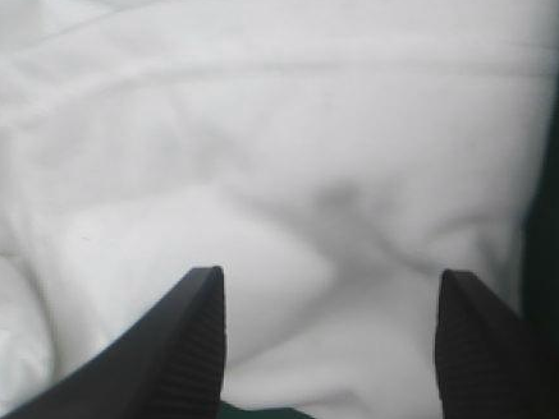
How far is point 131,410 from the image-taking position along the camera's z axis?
0.076m

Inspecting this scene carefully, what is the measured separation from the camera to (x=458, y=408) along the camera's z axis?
0.107m

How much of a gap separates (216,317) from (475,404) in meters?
0.046

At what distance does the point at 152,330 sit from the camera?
0.317 ft

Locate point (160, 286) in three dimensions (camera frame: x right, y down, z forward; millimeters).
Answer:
(-43, 28, 237)

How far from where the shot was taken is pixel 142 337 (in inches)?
3.73

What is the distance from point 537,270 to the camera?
18.2cm

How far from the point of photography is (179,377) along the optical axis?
0.311 feet

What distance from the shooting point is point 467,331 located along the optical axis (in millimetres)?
101

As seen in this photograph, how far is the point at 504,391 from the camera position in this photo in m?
0.085

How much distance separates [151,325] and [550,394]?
56 mm

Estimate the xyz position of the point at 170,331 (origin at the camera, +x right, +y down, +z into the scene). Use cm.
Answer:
(-1.6, 1.8, 9.6)
